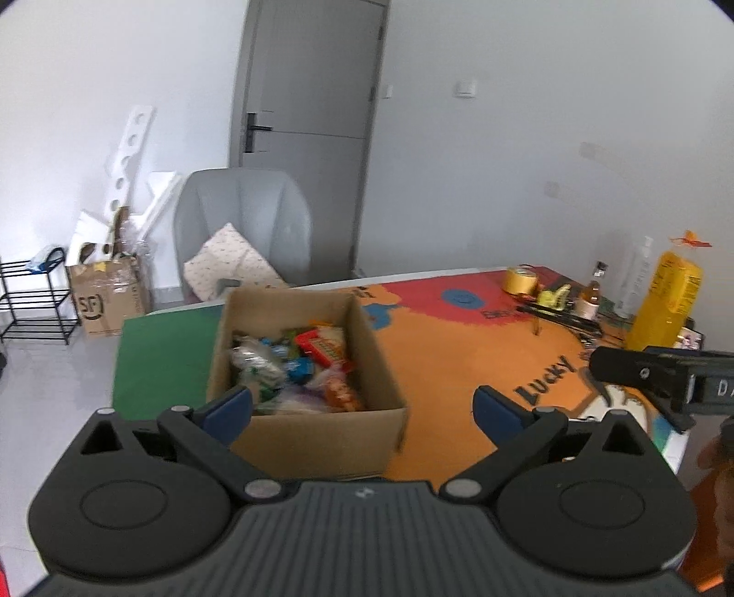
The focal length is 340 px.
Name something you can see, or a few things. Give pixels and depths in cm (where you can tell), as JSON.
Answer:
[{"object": "black shoe rack", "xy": [31, 302]}, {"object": "dotted cushion", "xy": [228, 265], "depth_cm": 102.8}, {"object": "table", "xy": [439, 363], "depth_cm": 48.8}, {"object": "cardboard box", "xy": [322, 431], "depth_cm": 24.4}, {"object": "grey chair", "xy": [242, 220], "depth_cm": 109.8}, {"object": "grey door", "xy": [313, 110], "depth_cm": 176.5}]

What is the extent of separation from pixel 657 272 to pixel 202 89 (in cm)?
204.3

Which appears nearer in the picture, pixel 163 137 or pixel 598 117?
pixel 598 117

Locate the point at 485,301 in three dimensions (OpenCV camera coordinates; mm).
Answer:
(259, -14, 706)

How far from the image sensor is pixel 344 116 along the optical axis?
186.8 centimetres

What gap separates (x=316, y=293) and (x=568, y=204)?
99.4cm

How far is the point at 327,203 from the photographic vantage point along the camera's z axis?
210.6 cm

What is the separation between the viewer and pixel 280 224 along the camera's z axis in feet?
3.70

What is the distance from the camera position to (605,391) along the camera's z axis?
17.92 inches

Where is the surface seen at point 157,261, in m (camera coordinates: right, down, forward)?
(-1.171, -0.260, 1.667)

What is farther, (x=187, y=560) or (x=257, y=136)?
(x=257, y=136)

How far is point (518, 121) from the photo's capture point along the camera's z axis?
42.17 inches

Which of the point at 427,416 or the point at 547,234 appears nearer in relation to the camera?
the point at 427,416

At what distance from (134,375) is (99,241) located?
4.728ft

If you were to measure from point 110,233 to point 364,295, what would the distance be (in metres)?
1.46

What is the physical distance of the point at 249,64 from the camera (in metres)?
1.46

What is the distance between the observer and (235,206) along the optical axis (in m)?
1.07

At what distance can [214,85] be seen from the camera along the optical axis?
1.43 metres
